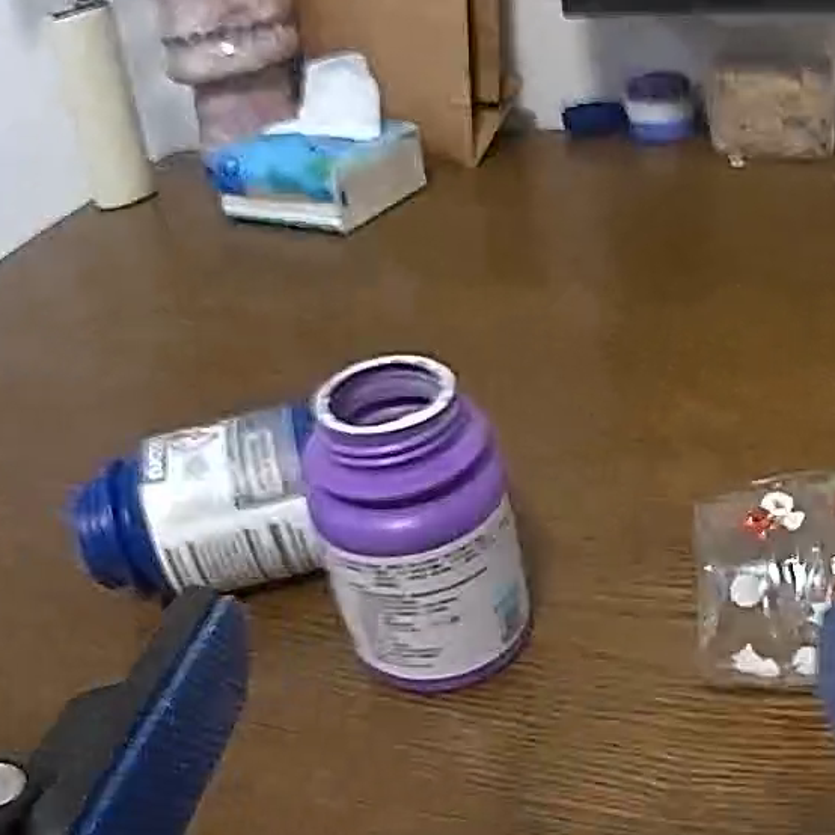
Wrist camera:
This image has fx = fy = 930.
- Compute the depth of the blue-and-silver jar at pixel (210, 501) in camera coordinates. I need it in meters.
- approx. 0.305 m
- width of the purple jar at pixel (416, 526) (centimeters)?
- approx. 5.6 cm
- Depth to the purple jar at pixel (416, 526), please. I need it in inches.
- approx. 10.0 in
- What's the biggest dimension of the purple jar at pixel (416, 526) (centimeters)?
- approx. 10.8 cm
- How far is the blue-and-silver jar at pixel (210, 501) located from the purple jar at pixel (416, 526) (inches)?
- approx. 3.7 in
